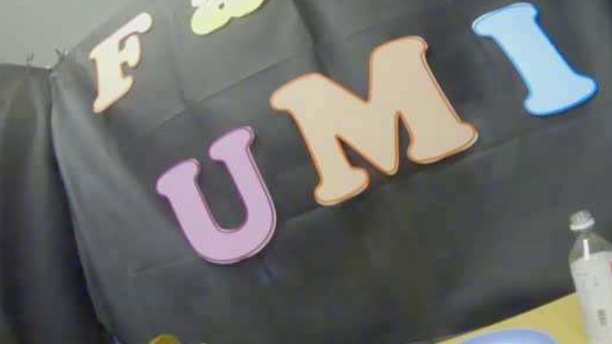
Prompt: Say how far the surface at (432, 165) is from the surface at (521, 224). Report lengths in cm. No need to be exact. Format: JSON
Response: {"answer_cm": 22}

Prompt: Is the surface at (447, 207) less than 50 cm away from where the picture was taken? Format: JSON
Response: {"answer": false}

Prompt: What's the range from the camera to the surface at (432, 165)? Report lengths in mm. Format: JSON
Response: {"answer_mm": 744}

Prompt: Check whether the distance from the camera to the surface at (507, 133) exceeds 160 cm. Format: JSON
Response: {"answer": false}

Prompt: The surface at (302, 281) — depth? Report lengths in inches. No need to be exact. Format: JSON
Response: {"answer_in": 32}

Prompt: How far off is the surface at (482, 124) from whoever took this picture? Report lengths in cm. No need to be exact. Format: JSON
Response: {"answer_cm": 72}

